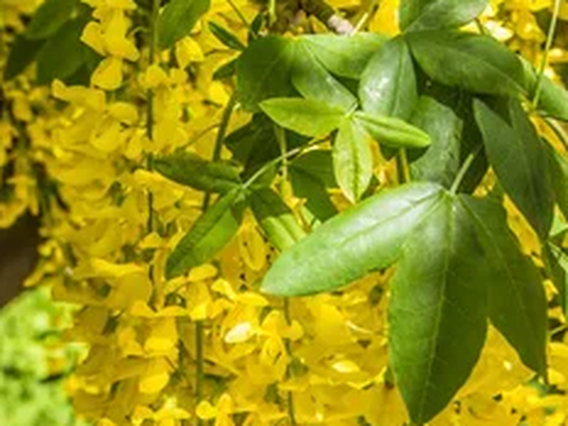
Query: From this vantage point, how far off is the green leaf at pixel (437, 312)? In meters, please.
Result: 0.680 meters
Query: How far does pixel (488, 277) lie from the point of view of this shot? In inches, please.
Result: 27.0 inches
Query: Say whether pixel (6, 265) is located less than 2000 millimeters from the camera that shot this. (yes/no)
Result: yes
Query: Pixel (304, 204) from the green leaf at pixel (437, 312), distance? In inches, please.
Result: 4.5 inches
